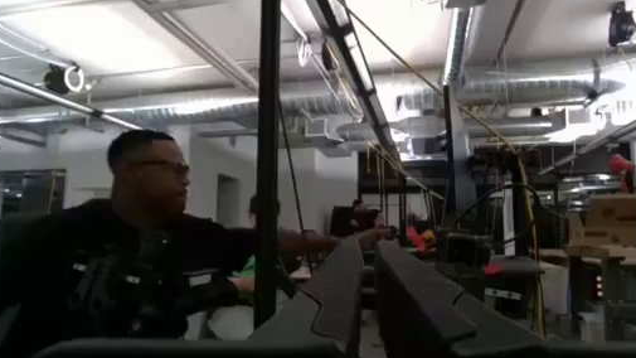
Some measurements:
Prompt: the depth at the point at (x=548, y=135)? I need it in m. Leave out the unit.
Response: 3.99

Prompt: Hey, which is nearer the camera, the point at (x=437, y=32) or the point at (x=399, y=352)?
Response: point at (x=399, y=352)

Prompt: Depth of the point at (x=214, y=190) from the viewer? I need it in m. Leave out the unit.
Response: 4.77

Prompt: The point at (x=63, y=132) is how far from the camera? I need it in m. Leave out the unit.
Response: 4.77

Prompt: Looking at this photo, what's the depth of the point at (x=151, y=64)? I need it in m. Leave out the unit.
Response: 3.72

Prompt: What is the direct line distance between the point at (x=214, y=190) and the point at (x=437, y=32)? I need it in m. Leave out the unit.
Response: 2.96

